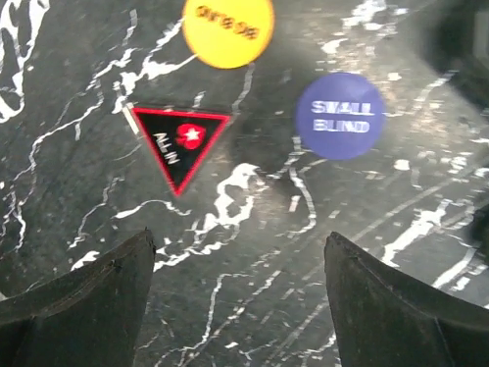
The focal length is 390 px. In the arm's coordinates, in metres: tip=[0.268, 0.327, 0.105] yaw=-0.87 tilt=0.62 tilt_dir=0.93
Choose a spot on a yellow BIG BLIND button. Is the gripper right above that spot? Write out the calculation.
Yellow BIG BLIND button: pixel (228, 10)
Where the gripper would land: (262, 186)
Gap right in the image ≈ -0.019 m
Gap up in the image ≈ 0.097 m
Image right, in the arm's axes = (cos(yaw), sin(yaw)) = (cos(-0.87), sin(-0.87)) = (0.645, -0.764)
Image up, in the arm's axes = (-sin(yaw), cos(yaw)) = (0.764, 0.645)
Move = gap right * image right + gap up * image up = -0.019 * (0.645, -0.764) + 0.097 * (0.764, 0.645) = (0.062, 0.077) m
Target = tip + move = (0.268, 0.327) + (0.062, 0.077) = (0.330, 0.404) m
Distance to move = sqrt(0.062^2 + 0.077^2) = 0.099 m
Lined up (within 0.02 m)? 0.099 >= 0.02, so no
